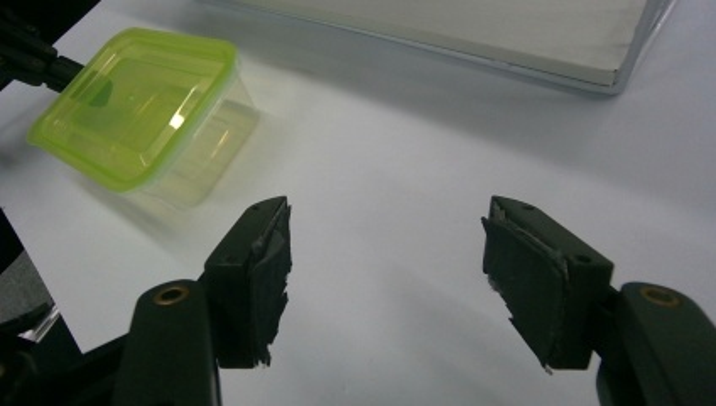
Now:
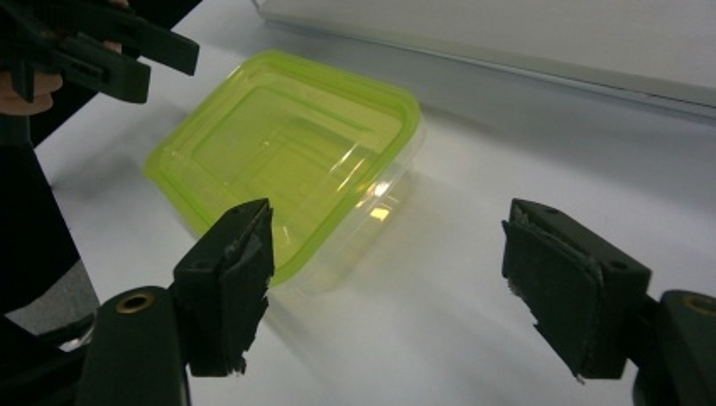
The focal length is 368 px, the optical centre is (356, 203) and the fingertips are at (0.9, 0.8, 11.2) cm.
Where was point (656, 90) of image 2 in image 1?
[522, 62]
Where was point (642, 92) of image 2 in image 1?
[507, 62]
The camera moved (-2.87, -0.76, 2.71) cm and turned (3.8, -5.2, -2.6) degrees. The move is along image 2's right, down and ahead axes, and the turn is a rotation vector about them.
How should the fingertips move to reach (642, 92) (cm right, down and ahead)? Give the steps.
Match in image 1: (507, 62)
Lens distortion: small
Without the rotation = (507, 62) rotated by (-3.8, 5.2, 2.6) degrees = (550, 92)
Disparity in x = 550 − 642 = -92 px
Pixels from centre = 550 − 356 = 194 px
Depth = (focal length × move right − pixels from centre × move ahead) ÷ disparity = (368 × (-2.87) − 194 × 2.71) ÷ (-92) = (-1056.16 − 525.74) ÷ (-92) = -1581.9 ÷ (-92) = 17.2 cm
Right of the camera ≈ 13.5 cm
Down from the camera ≈ -5.3 cm
Offset = (right, down, depth) − fingertips = (13.5, -5.3, 17.2) − (0.9, 0.8, 11.2) = (12.6, -6.1, 6.0) cm
Between the fingers? no
